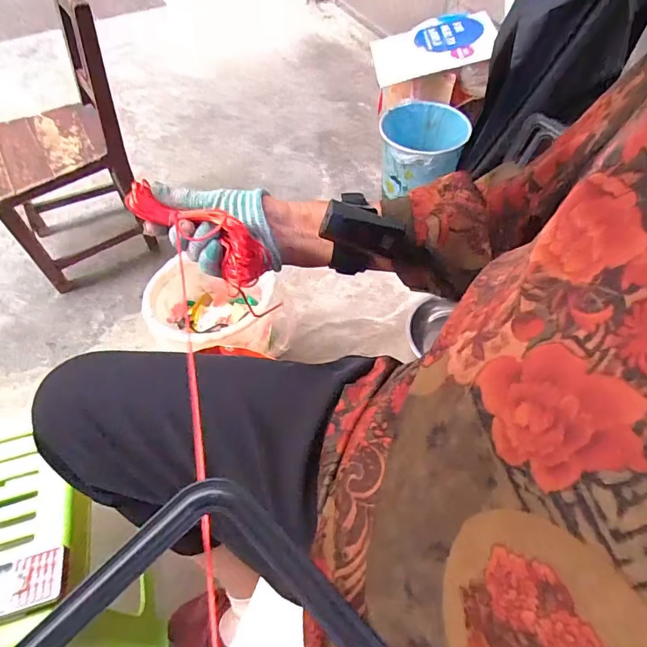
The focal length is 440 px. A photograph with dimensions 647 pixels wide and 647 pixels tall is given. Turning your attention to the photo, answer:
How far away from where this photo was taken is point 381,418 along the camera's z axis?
0.914 feet

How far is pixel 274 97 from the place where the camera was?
145.8 cm

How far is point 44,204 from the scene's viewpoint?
3.730 ft

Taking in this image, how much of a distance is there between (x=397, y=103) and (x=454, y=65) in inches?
7.40

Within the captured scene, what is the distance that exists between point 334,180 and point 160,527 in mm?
1212

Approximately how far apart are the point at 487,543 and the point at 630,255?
0.407ft

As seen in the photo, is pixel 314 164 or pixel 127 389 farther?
pixel 314 164

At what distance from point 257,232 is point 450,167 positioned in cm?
80.4

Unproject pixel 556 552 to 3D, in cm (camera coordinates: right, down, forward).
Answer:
(7.9, 7.8, 15.1)

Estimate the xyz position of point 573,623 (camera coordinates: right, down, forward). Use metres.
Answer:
(0.082, 0.098, 0.145)

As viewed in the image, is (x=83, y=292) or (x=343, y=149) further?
(x=343, y=149)

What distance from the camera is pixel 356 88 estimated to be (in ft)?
4.936

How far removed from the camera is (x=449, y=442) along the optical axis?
19.3cm

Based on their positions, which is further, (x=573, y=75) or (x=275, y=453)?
(x=573, y=75)

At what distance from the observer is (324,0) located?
175.5 centimetres

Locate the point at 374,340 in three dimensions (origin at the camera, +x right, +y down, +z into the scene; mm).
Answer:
(115, 37, 985)

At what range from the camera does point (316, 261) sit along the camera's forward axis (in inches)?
16.91

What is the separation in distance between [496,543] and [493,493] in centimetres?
1.9

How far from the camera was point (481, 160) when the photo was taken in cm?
102.6

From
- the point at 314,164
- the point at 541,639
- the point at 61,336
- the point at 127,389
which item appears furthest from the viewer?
the point at 314,164

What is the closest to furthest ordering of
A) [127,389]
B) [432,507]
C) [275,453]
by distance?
[432,507], [275,453], [127,389]

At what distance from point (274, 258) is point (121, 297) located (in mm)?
809

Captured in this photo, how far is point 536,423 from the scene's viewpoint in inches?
6.36
